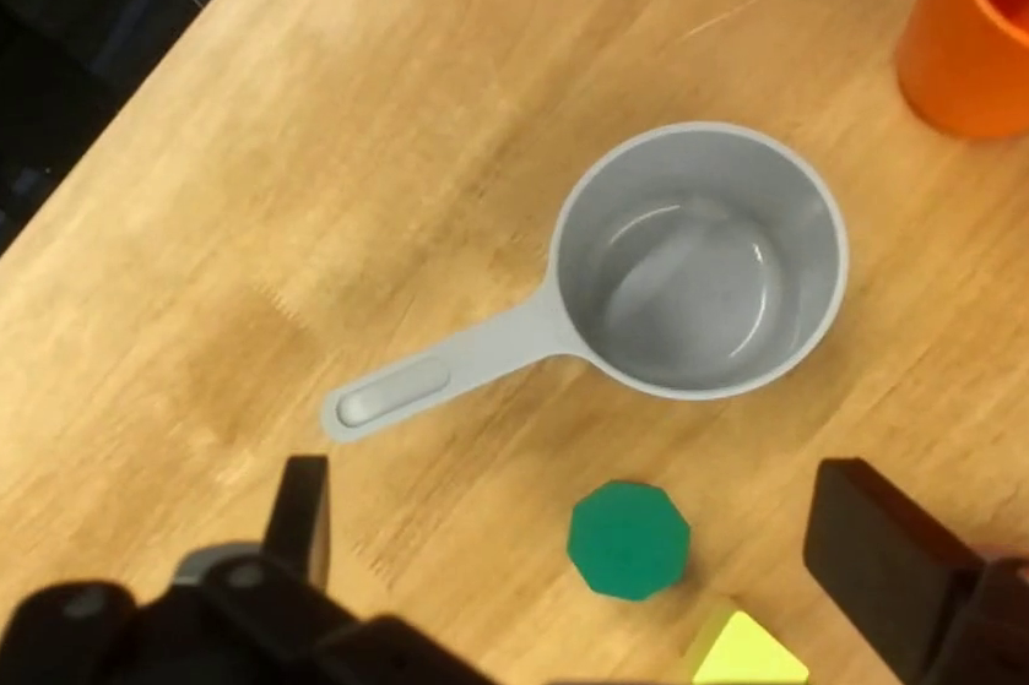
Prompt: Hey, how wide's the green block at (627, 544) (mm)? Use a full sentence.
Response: In reality, the green block at (627, 544) is 37 millimeters wide.

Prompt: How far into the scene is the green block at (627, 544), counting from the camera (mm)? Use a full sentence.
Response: The camera sees the green block at (627, 544) at a depth of 286 millimeters.

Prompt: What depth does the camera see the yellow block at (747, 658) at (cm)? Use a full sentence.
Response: The camera is separated from the yellow block at (747, 658) by 28.2 centimeters.

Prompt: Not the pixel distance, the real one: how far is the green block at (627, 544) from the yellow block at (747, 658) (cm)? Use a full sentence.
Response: The segment joining the green block at (627, 544) and the yellow block at (747, 658) has a length of 5.1 centimeters.

